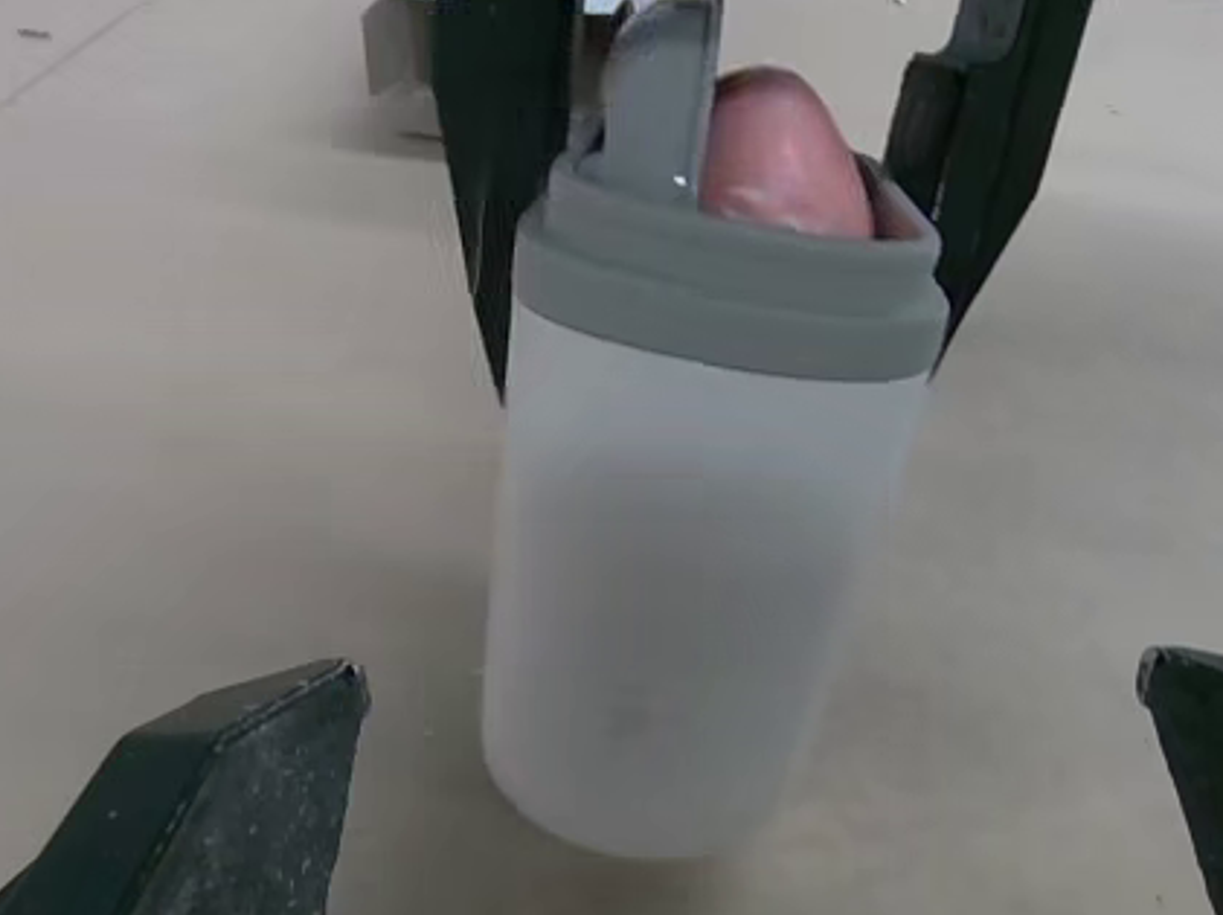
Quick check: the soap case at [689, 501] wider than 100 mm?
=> no
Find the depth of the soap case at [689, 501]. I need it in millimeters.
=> roughly 117 mm
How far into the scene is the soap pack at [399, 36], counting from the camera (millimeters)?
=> roughly 281 mm
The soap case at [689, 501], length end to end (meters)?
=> roughly 0.093 m
